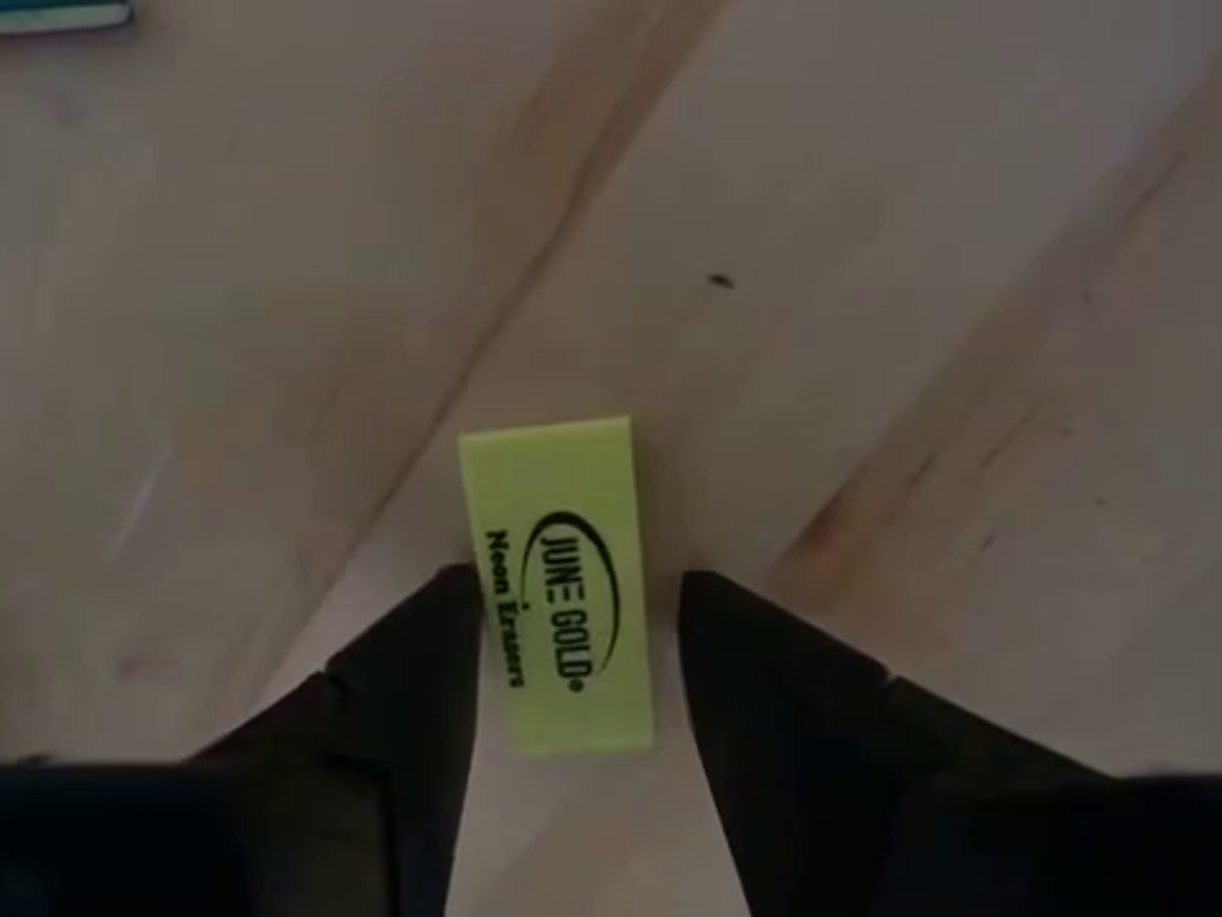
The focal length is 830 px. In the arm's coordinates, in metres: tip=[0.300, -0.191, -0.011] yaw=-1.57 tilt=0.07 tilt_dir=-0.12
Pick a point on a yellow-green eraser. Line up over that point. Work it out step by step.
Yellow-green eraser: at (558, 592)
Spot straight below the gripper: (590, 609)
Error right in the picture ≈ -0.004 m
Error up in the picture ≈ 0.004 m
Picture right, in the arm's axes = (cos(yaw), sin(yaw)) = (cos(-1.57), sin(-1.57)) = (0.001, -1.000)
Picture up, in the arm's axes = (-sin(yaw), cos(yaw)) = (1.000, 0.001)
Move = error right × picture right + error up × picture up = -0.004 × (0.001, -1.000) + 0.004 × (1.000, 0.001) = (0.004, 0.004) m
New position = tip + move = (0.300, -0.191) + (0.004, 0.004) = (0.304, -0.187) m
Length of the move = √(0.004² + 0.004²) = 0.006 m
Lined up to begin with (within 0.02 m)? 0.006 < 0.02, so yes
